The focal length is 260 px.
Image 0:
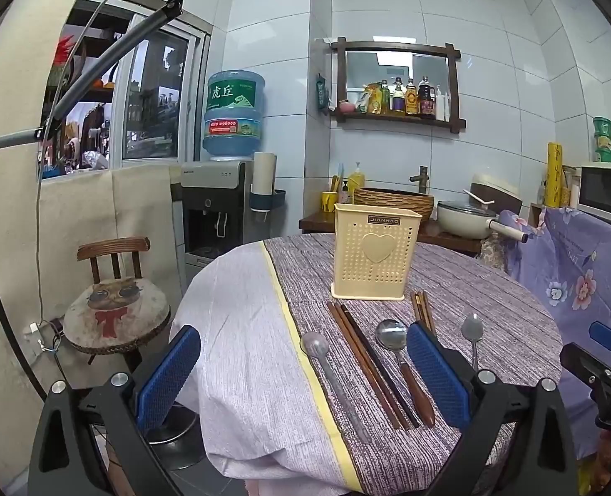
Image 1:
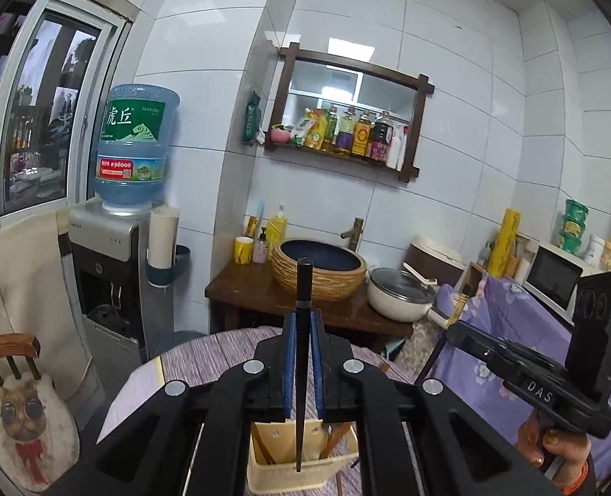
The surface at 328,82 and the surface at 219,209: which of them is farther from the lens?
the surface at 328,82
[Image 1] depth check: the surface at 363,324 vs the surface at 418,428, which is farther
The surface at 363,324 is the more distant one.
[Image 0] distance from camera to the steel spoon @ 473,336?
The steel spoon @ 473,336 sits about 30.1 cm away.
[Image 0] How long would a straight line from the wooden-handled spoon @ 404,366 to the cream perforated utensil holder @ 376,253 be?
Estimated: 19.0 cm.
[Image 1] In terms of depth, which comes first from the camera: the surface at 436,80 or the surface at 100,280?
The surface at 100,280 is in front.
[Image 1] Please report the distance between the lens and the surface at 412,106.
104.8 cm from the camera.
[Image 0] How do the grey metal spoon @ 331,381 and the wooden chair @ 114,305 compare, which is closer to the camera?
That's the grey metal spoon.
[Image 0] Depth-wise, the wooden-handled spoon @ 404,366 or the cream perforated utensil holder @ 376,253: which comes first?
The nearer one is the wooden-handled spoon.
